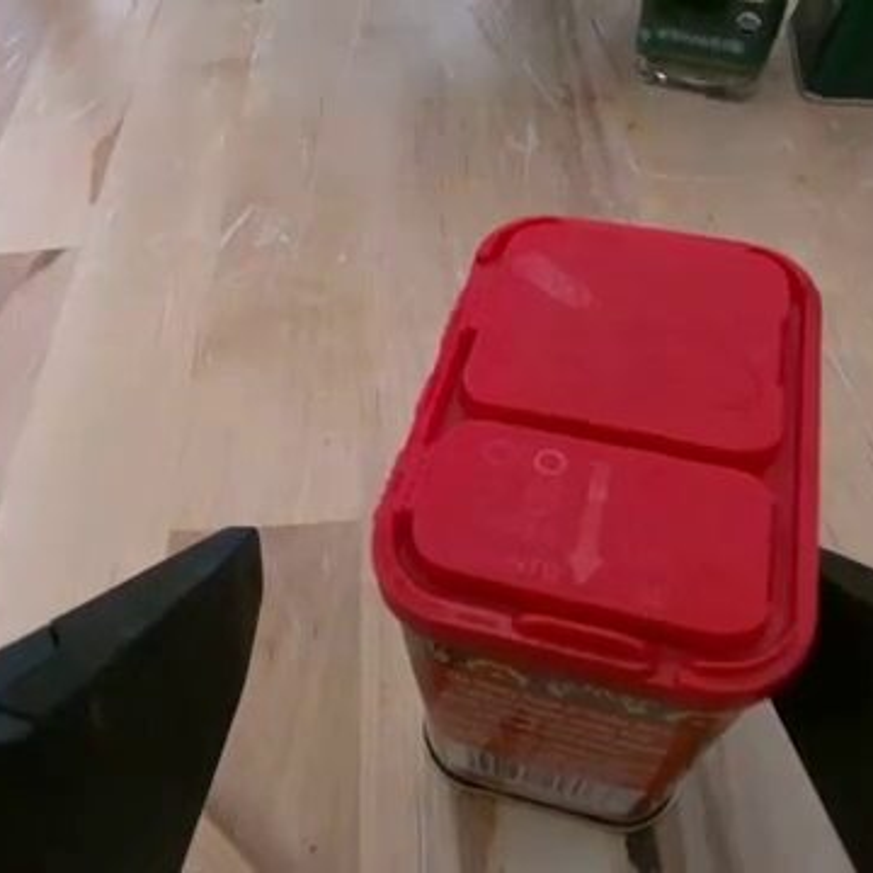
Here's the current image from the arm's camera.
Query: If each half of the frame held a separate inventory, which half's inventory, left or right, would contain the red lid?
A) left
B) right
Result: B
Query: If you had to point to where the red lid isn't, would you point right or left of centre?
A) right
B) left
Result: B
